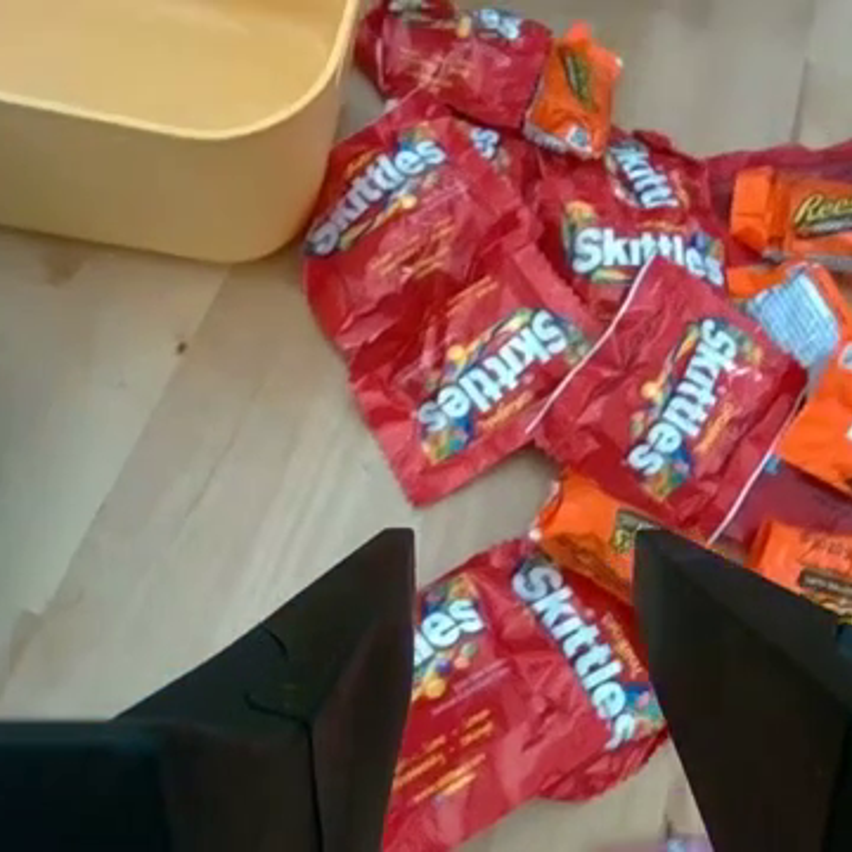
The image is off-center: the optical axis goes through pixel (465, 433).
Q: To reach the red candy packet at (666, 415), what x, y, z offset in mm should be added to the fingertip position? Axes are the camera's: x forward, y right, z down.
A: (134, 54, -25)
